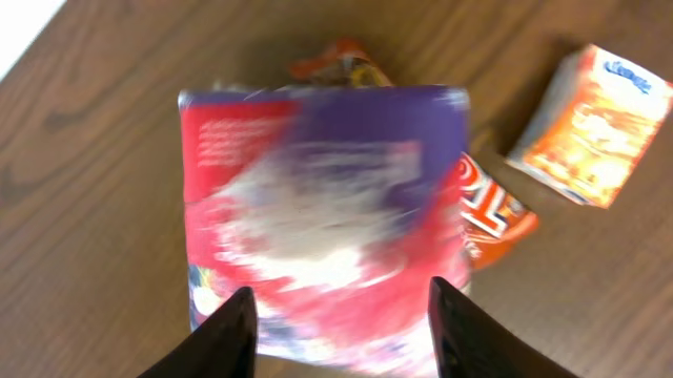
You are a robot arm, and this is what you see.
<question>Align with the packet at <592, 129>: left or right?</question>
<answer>It's right for the packet at <592, 129>.</answer>
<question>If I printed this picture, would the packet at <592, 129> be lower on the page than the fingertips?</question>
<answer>No.</answer>
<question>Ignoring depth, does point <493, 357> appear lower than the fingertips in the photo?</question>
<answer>Yes.</answer>
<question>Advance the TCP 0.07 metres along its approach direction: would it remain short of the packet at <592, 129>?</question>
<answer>Yes</answer>
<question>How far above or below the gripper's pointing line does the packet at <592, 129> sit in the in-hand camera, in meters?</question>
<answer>0.024 metres up in the tool frame.</answer>
